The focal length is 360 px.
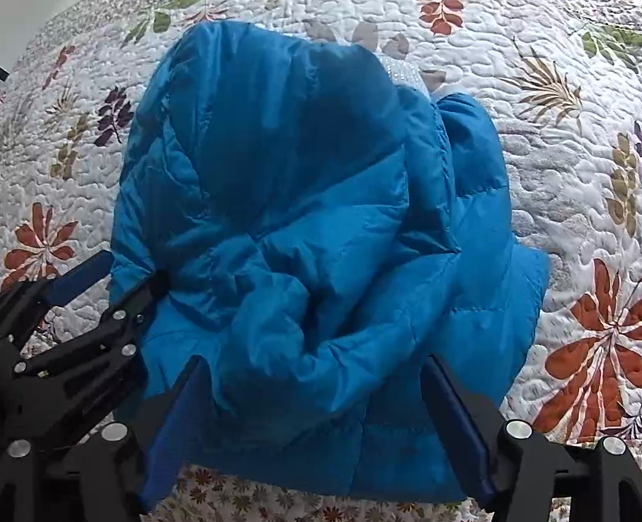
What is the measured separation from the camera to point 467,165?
0.620ft

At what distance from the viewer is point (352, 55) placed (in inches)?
5.58

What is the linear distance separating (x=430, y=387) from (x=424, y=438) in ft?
0.275

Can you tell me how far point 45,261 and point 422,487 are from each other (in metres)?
0.426

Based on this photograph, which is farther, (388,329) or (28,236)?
(28,236)

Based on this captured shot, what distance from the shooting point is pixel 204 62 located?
0.171m

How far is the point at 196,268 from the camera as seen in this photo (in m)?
0.179

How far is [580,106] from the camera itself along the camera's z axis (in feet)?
0.788

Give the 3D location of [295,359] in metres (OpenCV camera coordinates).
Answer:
(-0.008, 0.033, 0.116)

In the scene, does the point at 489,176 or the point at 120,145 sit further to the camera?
the point at 120,145

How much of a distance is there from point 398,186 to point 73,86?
0.527m

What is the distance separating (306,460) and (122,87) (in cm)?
44.1

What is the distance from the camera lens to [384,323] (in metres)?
0.138

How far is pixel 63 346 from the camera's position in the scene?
0.139 metres

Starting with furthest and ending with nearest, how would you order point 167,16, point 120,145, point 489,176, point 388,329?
1. point 167,16
2. point 120,145
3. point 489,176
4. point 388,329

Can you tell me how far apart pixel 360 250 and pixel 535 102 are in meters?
0.237

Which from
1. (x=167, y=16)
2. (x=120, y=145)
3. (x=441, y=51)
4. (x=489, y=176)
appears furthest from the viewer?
(x=167, y=16)

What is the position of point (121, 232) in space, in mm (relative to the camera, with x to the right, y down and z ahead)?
(-134, -20, 215)

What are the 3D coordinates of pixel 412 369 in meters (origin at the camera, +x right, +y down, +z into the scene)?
(0.045, 0.053, 0.165)

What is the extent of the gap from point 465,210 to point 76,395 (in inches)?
8.32

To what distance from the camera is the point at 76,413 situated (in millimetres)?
114

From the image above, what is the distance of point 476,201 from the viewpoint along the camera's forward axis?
0.599 ft
